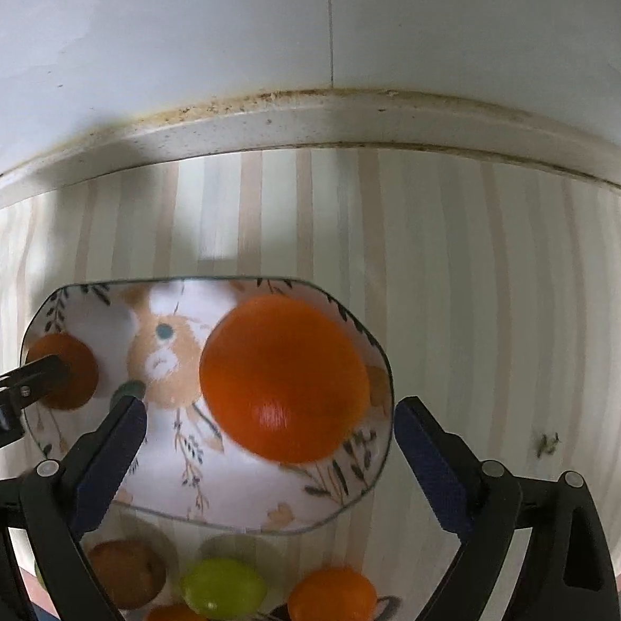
i need to know: does the cream-striped cloth at pixel x=499, y=285 go farther from the camera or closer to the camera when it's moved to the bright orange at pixel x=284, y=380?
=> Closer
Going by the photo, to move the bright orange at pixel x=284, y=380 to where the cream-striped cloth at pixel x=499, y=285 is, would you go right or left?
=> Right
The white floral plate at pixel x=145, y=332 doesn't move. Which way, right or left, does the bright orange at pixel x=284, y=380 need to travel in the image to reach it?
=> Left
Down or up in the picture: which way must the bright orange at pixel x=284, y=380 go to end up at the cream-striped cloth at pixel x=499, y=285?
=> Up
Fingers open to 16 cm. Is the bright orange at pixel x=284, y=380 narrow enough for them? (yes/no)
=> Yes
depth check: moving the white floral plate at pixel x=145, y=332 to the bright orange at pixel x=284, y=380, does it go closer to the camera or farther from it?
=> Closer
